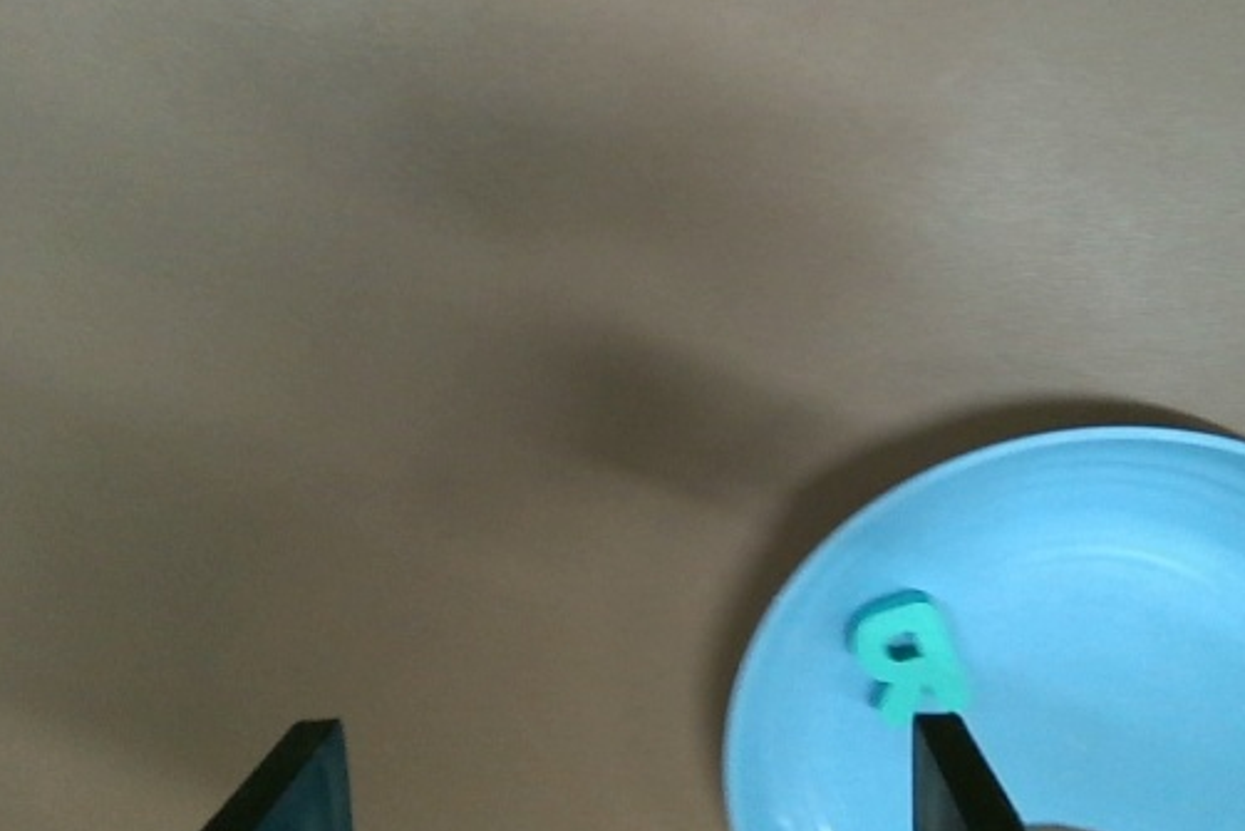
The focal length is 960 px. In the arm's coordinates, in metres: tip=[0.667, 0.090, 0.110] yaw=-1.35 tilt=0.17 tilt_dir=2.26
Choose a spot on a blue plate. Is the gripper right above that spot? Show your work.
Blue plate: at (1221, 661)
Where the gripper would land: (713, 514)
Offset right in the picture ≈ 0.138 m
Offset up in the picture ≈ -0.035 m
Picture right, in the arm's axes = (cos(yaw), sin(yaw)) = (cos(-1.35), sin(-1.35)) = (0.219, -0.976)
Picture up, in the arm's axes = (-sin(yaw), cos(yaw)) = (0.976, 0.219)
Move = offset right × picture right + offset up × picture up = 0.138 × (0.219, -0.976) + (-0.035) × (0.976, 0.219) = (-0.004, -0.142) m
Goal = tip + move = (0.667, 0.090) + (-0.004, -0.142) = (0.663, -0.052) m
Length of the move = √((-0.004)² + (-0.142)²) = 0.142 m
Lined up (within 0.02 m)? 0.142 ≥ 0.02, so no
